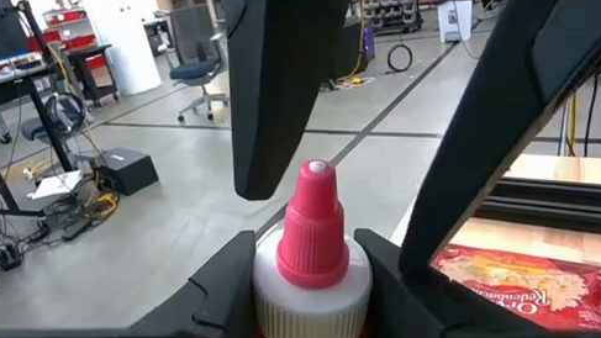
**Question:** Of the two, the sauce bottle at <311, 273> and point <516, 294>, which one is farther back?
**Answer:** Point <516, 294>

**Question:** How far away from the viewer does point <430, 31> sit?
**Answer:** About 559 centimeters

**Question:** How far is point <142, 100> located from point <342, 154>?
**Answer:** About 370 centimeters

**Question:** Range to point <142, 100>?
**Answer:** About 540 centimeters

